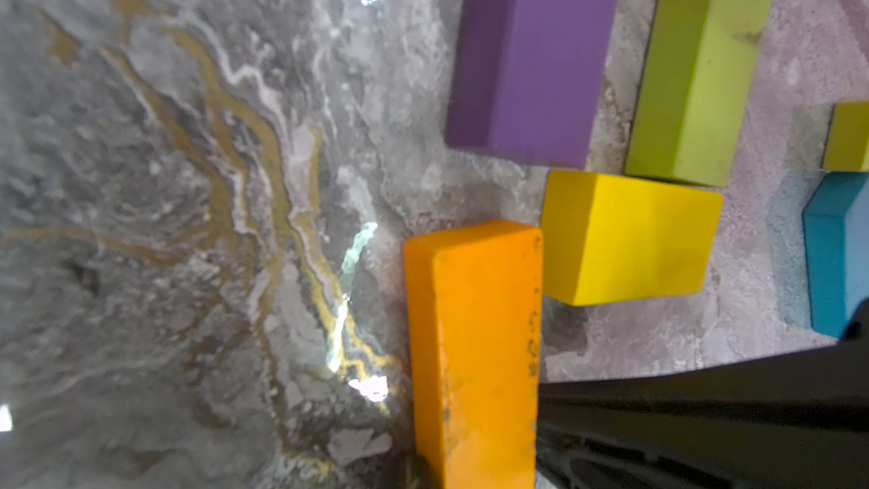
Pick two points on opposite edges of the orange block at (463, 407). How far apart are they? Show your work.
Physical size ≈ 3.0 cm
Edges: (414, 411), (537, 403)
Size in pixels = √((537 - 414)² + (411 - 403)²) = 123 px
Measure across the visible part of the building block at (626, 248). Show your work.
Physical size ≈ 3.0 cm
Edges: (620, 301), (635, 178)
Size in pixels = √((635 - 620)² + (301 - 178)²) = 124 px
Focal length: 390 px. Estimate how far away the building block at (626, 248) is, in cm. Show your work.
Distance = focal length × physical size / size in pixels = 390 × 3.0 / 124 = 9.4 cm
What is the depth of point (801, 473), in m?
0.068
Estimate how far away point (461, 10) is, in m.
0.080
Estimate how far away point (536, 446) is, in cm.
10.5
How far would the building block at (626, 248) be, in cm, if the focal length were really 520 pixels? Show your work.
Distance = focal length × physical size / size in pixels = 520 × 3.0 / 124 = 12.6 cm
